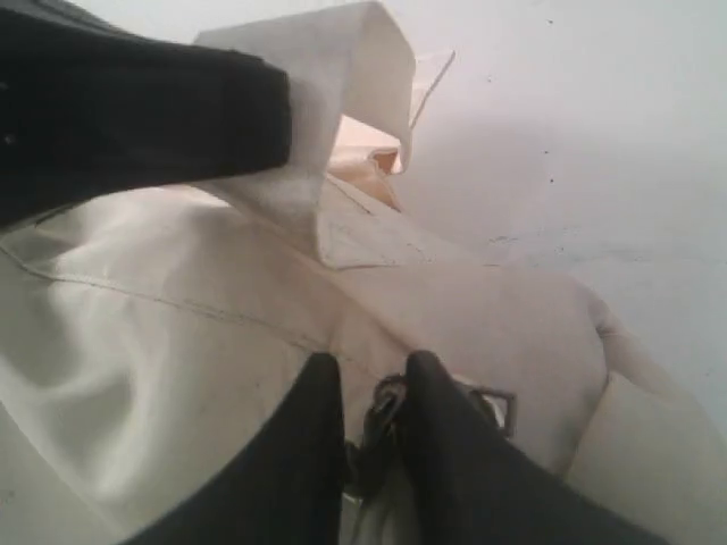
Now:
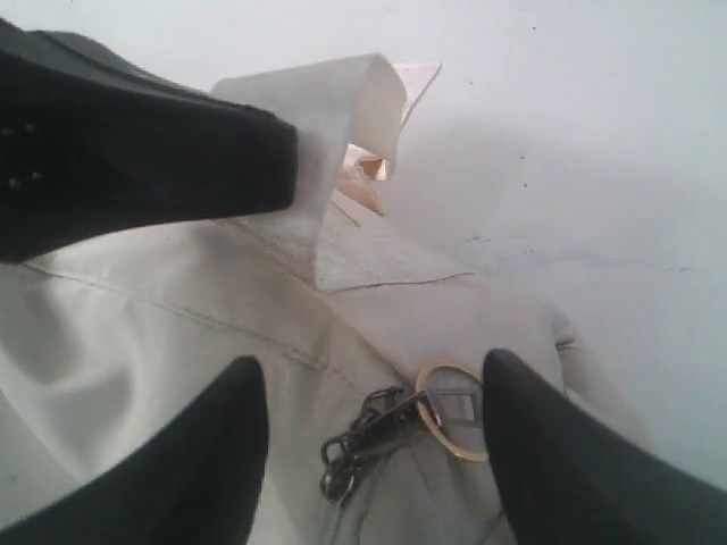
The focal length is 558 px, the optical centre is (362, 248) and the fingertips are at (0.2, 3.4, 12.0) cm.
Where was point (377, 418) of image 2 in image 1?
[397, 403]
